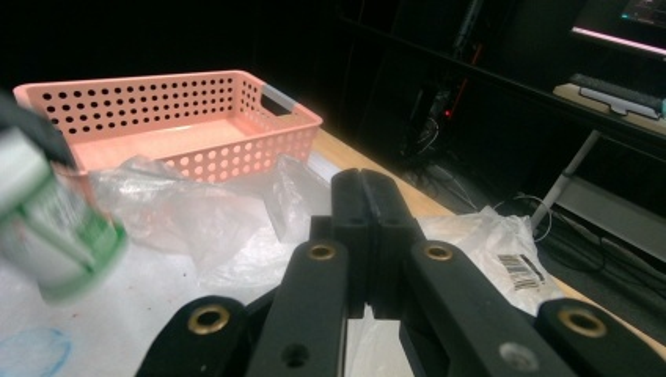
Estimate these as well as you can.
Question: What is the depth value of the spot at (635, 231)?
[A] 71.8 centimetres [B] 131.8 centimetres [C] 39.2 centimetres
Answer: B

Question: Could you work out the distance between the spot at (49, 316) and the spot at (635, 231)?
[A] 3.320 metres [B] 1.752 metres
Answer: B

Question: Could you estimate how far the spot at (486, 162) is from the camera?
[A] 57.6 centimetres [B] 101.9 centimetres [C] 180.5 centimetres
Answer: C

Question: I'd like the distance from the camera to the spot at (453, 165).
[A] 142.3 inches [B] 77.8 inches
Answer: B

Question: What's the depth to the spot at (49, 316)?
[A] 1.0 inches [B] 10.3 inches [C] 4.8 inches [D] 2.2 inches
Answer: B

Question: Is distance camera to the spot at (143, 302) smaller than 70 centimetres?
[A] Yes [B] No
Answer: A

